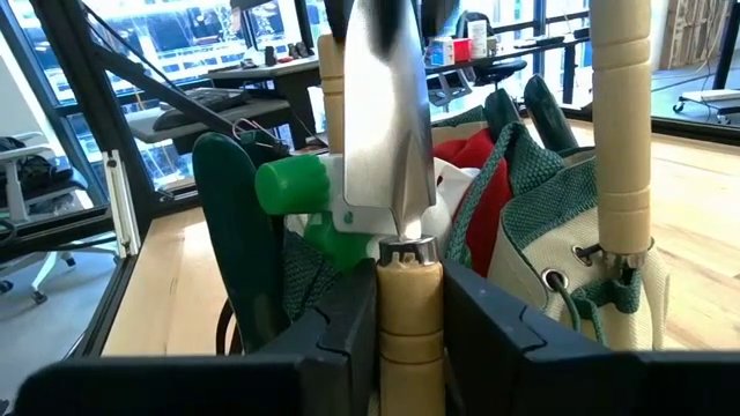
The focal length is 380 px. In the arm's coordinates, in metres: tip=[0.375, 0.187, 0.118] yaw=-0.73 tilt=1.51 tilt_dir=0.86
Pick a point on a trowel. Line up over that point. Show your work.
Trowel: pixel (387, 127)
Where the gripper would land: (414, 271)
Error right in the picture ≈ 0.001 m
Error up in the picture ≈ 0.010 m
Picture right, in the arm's axes = (cos(yaw), sin(yaw)) = (cos(-0.73), sin(-0.73)) = (0.745, -0.667)
Picture up, in the arm's axes = (-sin(yaw), cos(yaw)) = (0.667, 0.745)
Move = error right × picture right + error up × picture up = 0.001 × (0.745, -0.667) + 0.010 × (0.667, 0.745) = (0.007, 0.007) m
New position = tip + move = (0.375, 0.187) + (0.007, 0.007) = (0.382, 0.194) m
Distance to move = √(0.007² + 0.007²) = 0.010 m
Lined up to begin with (within 0.02 m)? 0.010 < 0.02, so yes
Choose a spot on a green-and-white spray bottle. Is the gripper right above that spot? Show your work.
Green-and-white spray bottle: pixel (303, 190)
Where the gripper would land: (414, 271)
Error right in the picture ≈ -0.026 m
Error up in the picture ≈ 0.009 m
Picture right, in the arm's axes = (cos(yaw), sin(yaw)) = (cos(-0.73), sin(-0.73)) = (0.745, -0.667)
Picture up, in the arm's axes = (-sin(yaw), cos(yaw)) = (0.667, 0.745)
Move = error right × picture right + error up × picture up = -0.026 × (0.745, -0.667) + 0.009 × (0.667, 0.745) = (-0.013, 0.024) m
New position = tip + move = (0.375, 0.187) + (-0.013, 0.024) = (0.362, 0.211) m
Distance to move = √((-0.013)² + 0.024²) = 0.027 m
Lined up (within 0.02 m)? 0.027 ≥ 0.02, so no
